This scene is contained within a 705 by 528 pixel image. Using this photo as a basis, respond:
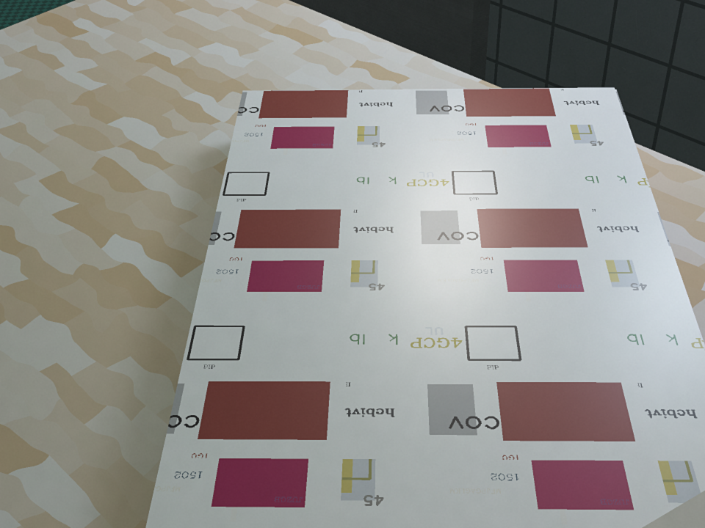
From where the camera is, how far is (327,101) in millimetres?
415

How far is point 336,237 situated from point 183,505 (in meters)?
0.12

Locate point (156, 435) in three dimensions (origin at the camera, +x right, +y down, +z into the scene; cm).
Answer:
(-6.0, 5.3, 30.6)

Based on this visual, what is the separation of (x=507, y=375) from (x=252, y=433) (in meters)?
0.08

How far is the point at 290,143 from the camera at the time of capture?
392mm

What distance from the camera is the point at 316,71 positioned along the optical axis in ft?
1.57

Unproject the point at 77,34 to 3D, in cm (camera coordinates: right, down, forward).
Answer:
(-14.2, -11.9, 51.6)

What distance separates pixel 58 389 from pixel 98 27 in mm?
261

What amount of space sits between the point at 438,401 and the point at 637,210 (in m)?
0.12

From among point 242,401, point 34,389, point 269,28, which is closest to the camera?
point 242,401

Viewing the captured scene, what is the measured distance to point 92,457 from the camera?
0.30m

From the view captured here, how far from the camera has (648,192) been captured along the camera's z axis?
0.36 metres

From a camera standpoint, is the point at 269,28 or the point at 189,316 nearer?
the point at 189,316

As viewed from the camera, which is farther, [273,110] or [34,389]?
[273,110]

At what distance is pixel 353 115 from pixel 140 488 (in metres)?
0.18

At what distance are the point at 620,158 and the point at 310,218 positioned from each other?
0.12 metres

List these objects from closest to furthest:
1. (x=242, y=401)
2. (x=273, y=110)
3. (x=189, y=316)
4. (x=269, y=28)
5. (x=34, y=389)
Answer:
(x=242, y=401) < (x=34, y=389) < (x=189, y=316) < (x=273, y=110) < (x=269, y=28)

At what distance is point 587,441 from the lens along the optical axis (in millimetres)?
273

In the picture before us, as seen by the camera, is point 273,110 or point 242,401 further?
point 273,110

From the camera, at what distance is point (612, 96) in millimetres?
413

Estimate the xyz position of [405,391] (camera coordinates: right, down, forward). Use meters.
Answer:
(0.015, 0.037, 0.289)

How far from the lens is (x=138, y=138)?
437mm

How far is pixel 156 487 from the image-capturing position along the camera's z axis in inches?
10.42
